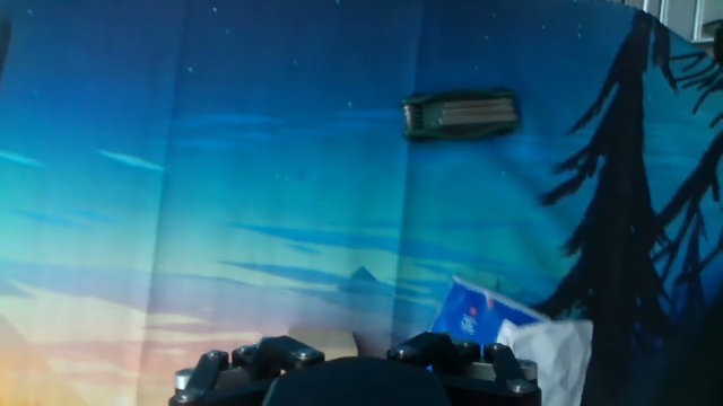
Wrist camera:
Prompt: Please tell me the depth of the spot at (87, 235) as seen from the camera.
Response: 43.6 centimetres

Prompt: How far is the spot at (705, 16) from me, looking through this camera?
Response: 50.7 centimetres

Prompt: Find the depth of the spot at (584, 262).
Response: 49.1 centimetres

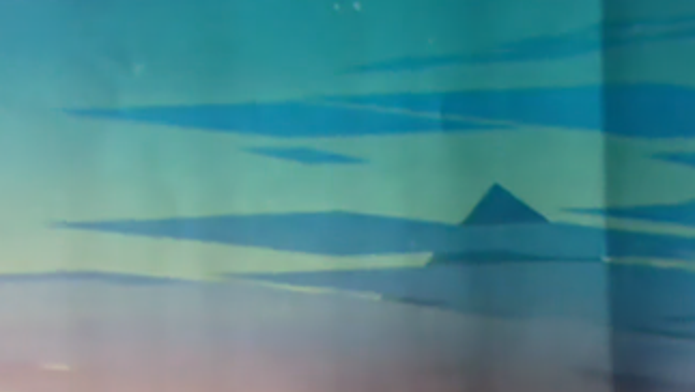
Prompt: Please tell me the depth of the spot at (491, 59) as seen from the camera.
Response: 28.9 centimetres

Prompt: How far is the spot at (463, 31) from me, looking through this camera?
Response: 28.8 centimetres

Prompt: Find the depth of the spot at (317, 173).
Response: 29.1 centimetres

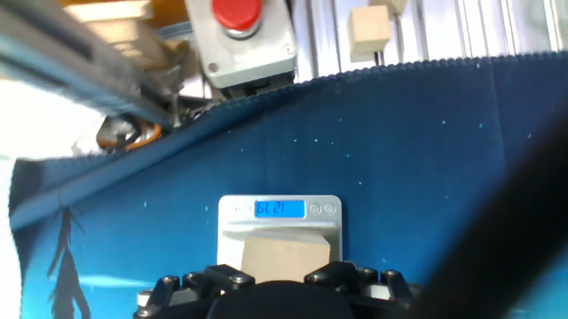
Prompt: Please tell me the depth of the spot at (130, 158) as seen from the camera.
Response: 32.5 centimetres

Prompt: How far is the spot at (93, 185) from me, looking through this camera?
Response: 32.5 centimetres

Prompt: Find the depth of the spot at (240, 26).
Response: 27.1 centimetres

